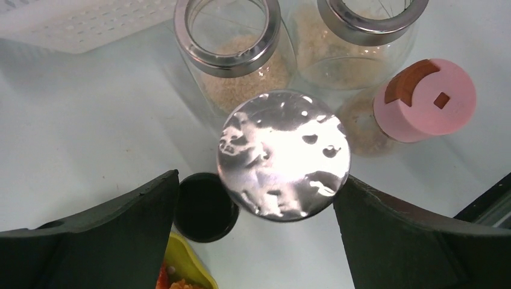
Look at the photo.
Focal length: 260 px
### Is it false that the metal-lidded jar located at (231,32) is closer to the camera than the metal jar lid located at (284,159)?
Yes.

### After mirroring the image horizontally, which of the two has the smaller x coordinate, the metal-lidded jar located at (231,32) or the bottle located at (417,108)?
The bottle.

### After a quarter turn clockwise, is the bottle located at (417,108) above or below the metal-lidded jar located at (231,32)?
Below.

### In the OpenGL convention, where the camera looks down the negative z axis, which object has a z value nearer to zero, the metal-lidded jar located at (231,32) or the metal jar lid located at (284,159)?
The metal jar lid.

